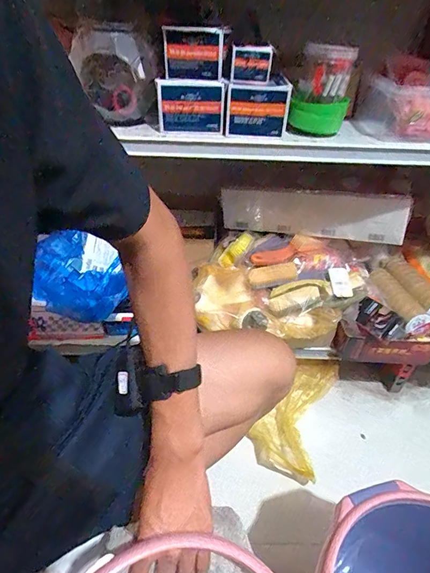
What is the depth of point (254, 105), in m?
0.578
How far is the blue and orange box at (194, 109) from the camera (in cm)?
60.3
